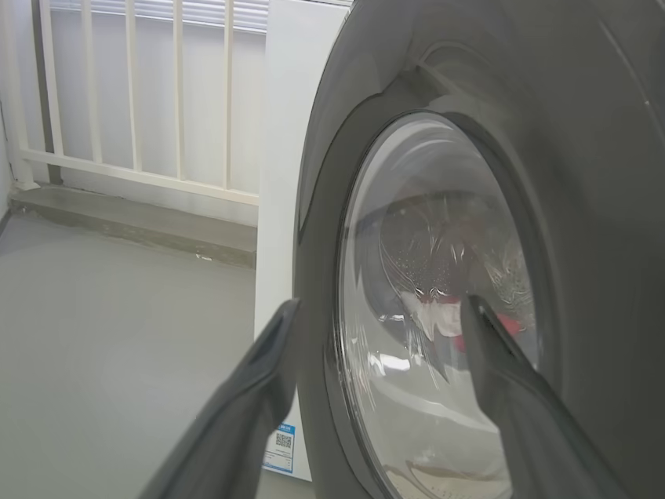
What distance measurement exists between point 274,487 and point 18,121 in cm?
179.2

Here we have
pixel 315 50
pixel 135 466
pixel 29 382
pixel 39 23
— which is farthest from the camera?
pixel 39 23

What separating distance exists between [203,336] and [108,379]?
245 millimetres

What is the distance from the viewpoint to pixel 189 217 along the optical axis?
5.834 feet

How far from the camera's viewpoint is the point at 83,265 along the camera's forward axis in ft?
4.837

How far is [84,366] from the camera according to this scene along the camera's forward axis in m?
0.947

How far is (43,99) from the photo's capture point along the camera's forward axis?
65.64 inches

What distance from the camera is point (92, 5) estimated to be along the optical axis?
1463 mm

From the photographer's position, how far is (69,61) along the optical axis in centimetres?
157.9

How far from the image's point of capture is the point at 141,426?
77.7cm

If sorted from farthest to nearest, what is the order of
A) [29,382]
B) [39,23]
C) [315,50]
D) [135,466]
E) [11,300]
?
[39,23], [11,300], [29,382], [135,466], [315,50]

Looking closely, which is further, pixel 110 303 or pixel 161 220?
pixel 161 220

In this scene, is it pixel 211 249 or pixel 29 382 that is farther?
pixel 211 249

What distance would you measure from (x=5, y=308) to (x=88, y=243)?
21.60 inches

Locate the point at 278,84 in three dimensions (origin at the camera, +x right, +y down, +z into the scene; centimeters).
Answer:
(-5.9, -18.7, 45.5)

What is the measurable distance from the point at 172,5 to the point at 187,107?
324 mm

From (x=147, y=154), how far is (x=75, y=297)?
0.666m

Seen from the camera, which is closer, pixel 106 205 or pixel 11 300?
pixel 11 300

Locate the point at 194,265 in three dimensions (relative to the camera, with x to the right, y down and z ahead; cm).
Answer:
(-51.7, 6.6, 155.2)

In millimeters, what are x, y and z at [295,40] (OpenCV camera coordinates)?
(-39, -229, 439)

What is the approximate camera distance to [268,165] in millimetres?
488

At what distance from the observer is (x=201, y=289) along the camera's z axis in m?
1.364

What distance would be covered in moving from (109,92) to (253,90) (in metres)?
0.586
